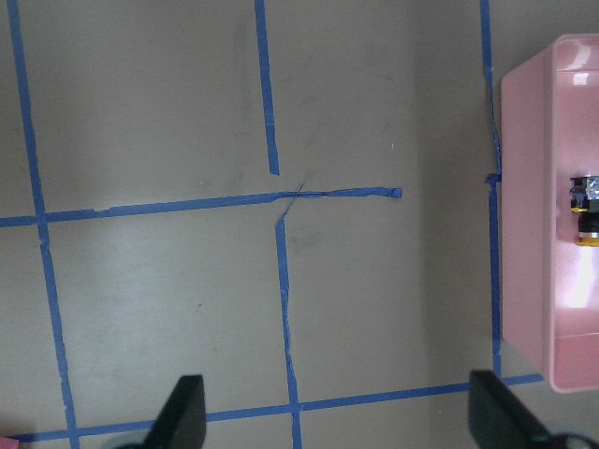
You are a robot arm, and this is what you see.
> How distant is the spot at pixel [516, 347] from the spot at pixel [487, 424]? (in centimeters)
37.9 centimeters.
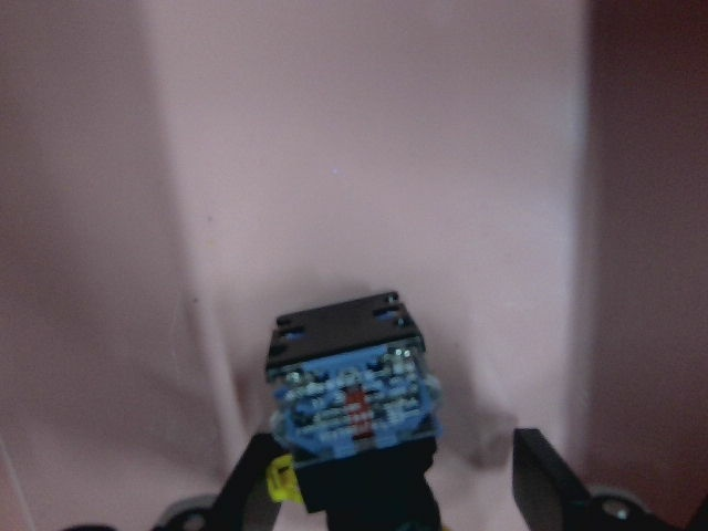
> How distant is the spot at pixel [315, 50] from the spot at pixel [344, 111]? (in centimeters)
1.4 centimeters.
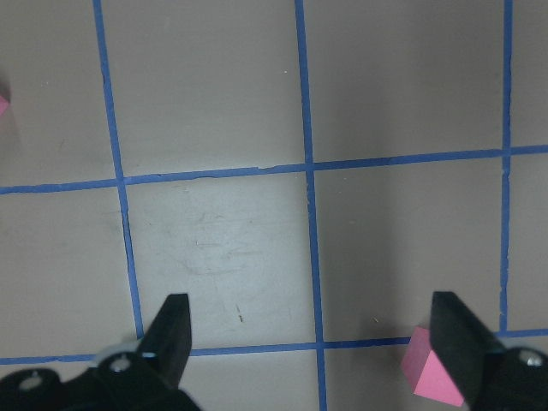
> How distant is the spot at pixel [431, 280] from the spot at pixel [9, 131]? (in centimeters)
55.8 centimeters.
